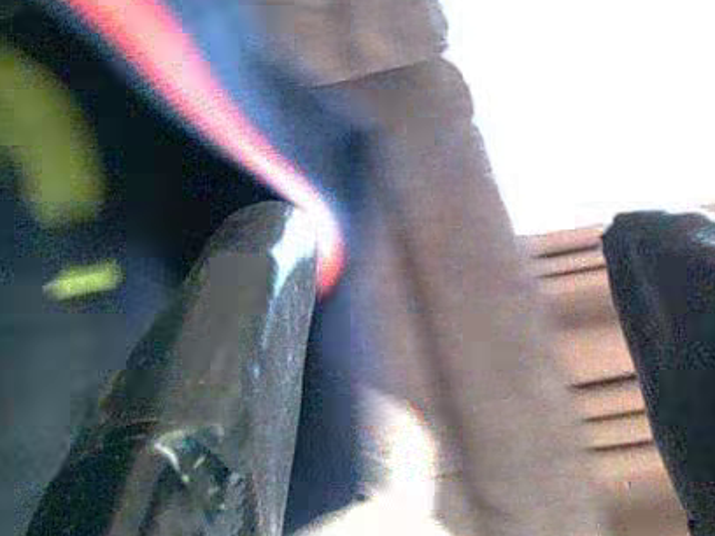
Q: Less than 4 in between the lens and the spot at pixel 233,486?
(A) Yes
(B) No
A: A
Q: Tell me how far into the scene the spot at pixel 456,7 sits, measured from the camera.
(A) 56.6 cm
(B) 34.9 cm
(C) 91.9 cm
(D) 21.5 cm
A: C
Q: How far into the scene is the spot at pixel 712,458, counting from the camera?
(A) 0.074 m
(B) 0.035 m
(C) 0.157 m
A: A
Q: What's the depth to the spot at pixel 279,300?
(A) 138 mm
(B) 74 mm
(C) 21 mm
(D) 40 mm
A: B
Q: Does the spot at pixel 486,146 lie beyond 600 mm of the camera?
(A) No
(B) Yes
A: B
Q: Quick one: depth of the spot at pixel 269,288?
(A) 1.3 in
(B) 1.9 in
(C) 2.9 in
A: C
